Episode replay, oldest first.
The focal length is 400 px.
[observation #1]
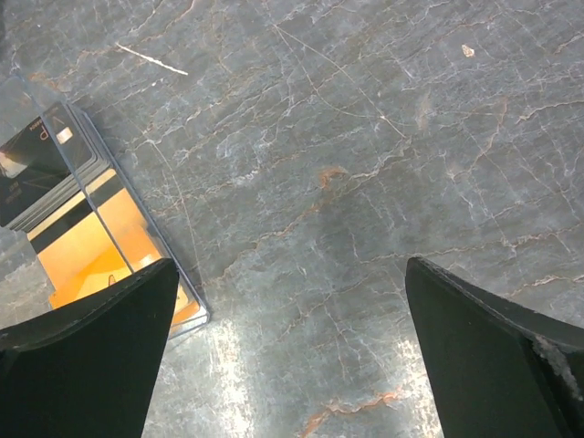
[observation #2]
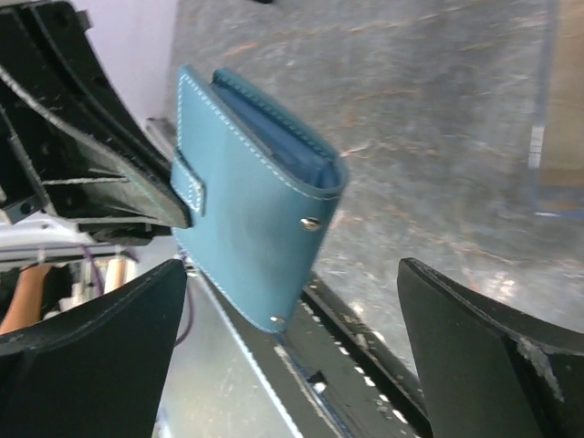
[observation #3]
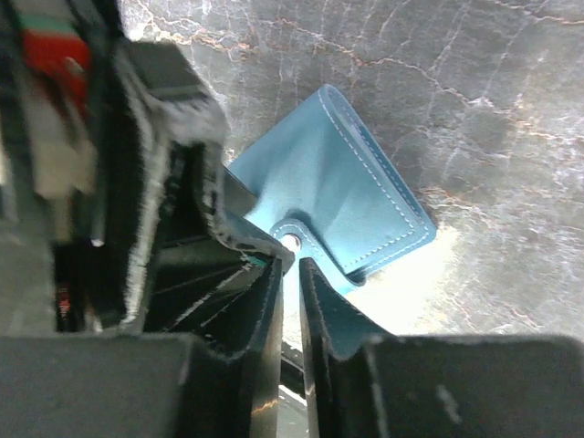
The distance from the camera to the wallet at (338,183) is 6.3 inches.
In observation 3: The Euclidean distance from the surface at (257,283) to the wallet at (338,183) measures 2.5 inches.
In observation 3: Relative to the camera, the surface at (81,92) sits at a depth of 2.8 inches.
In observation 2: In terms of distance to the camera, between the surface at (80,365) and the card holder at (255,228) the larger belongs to the card holder at (255,228).
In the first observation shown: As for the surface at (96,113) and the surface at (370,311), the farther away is the surface at (96,113).
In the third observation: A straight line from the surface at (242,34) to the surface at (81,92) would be 4.7 inches long.
